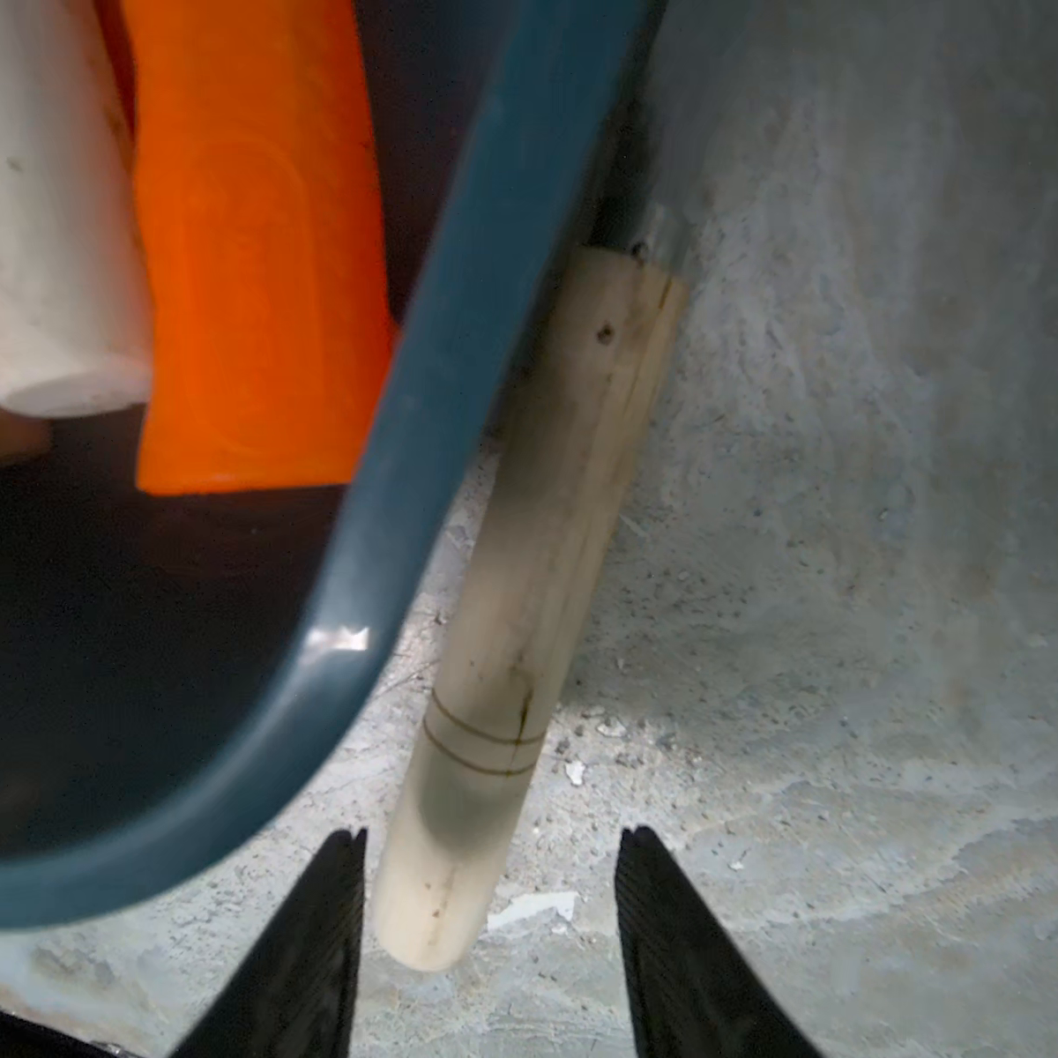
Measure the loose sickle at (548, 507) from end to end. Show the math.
Actual span ≈ 12.4 cm
Edge pixels: (403, 963), (630, 254)
Apparent span = √((630 − 403)² + (963 − 254)²) = 744 px
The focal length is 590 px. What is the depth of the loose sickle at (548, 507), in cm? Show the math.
Depth = focal length × actual span ÷ apparent span = 590 × 12.4 ÷ 744 = 9.8 cm
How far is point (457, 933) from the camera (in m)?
0.113
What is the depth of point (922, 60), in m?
0.098
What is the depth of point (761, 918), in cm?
13.3
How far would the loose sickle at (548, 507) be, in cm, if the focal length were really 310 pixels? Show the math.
Depth = focal length × actual span ÷ apparent span = 310 × 12.4 ÷ 744 = 5.2 cm
